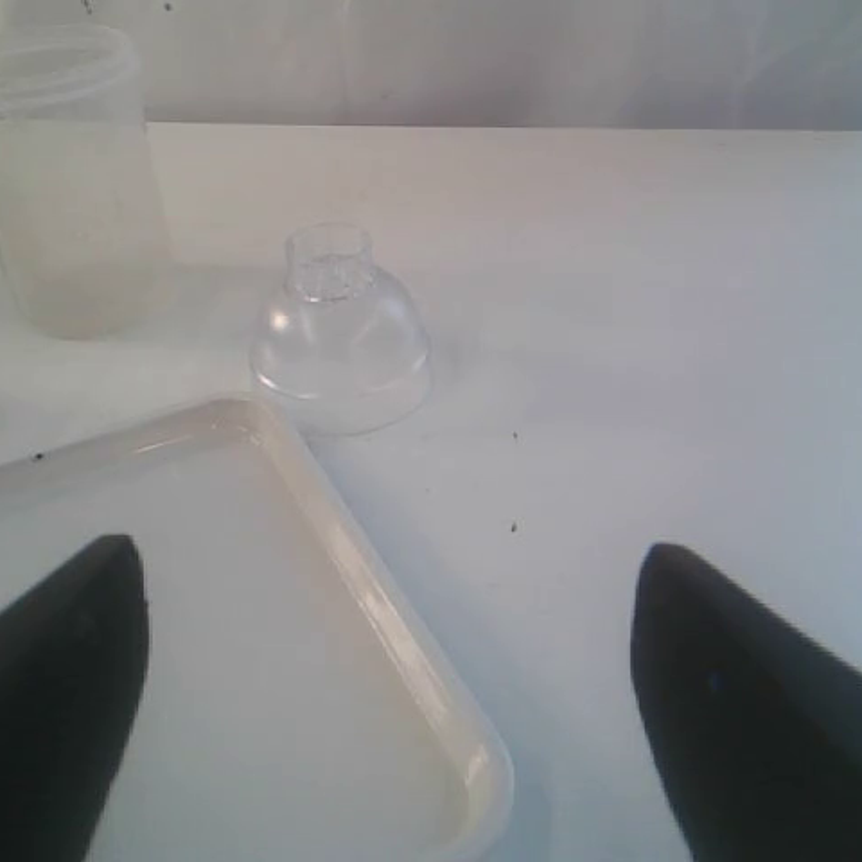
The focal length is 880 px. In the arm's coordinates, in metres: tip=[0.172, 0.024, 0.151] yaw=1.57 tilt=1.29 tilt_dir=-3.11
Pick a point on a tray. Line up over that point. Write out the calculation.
Tray: pixel (383, 618)
Going straight down, the gripper lands: below the image
Gap right in the image ≈ -0.013 m
Gap up in the image ≈ 0.126 m
Image right, in the arm's axes = (cos(yaw), sin(yaw)) = (cos(1.57), sin(1.57)) = (0.001, 1.000)
Image up, in the arm's axes = (-sin(yaw), cos(yaw)) = (-1.000, 0.001)
Move = gap right · image right + gap up · image up = -0.013 · (0.001, 1.000) + 0.126 · (-1.000, 0.001) = (-0.126, -0.013) m
Target = tip + move = (0.172, 0.024) + (-0.126, -0.013) = (0.046, 0.011) m
Length of the move = √((-0.126)² + (-0.013)²) = 0.127 m
Lined up before moving (within 0.02 m)? 0.127 ≥ 0.02, so no
